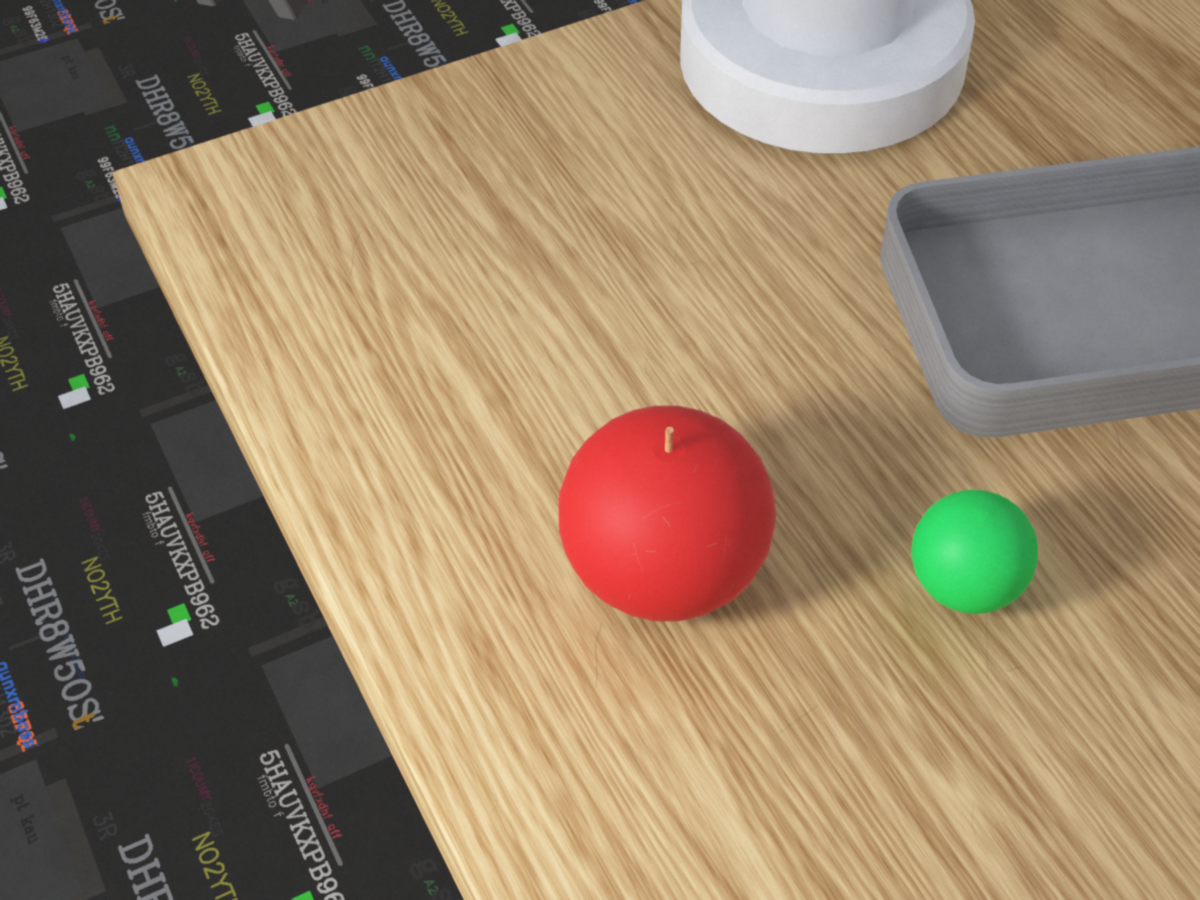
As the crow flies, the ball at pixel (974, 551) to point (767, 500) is 7 centimeters.
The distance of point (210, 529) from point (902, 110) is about 116 centimeters.
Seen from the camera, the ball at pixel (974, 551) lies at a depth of 58 centimeters.
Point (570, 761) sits 57 centimeters from the camera.
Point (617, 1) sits 231 centimeters from the camera.
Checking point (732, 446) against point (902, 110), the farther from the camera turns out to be point (902, 110).
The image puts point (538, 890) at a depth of 54 centimeters.
